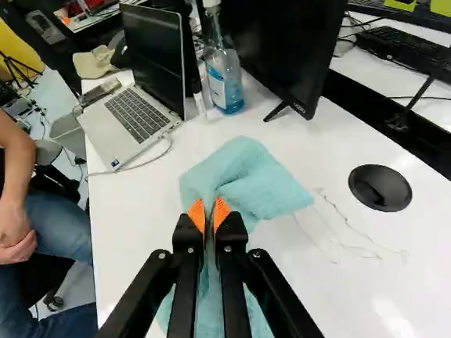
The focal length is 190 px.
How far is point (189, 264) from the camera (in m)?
0.117
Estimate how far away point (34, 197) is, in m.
0.646
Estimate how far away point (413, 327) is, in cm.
20.8
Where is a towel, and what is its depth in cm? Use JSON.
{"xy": [241, 173], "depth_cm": 21.6}
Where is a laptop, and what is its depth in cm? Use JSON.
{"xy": [130, 120], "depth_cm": 53.5}
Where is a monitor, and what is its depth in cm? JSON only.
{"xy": [283, 24], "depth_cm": 30.3}
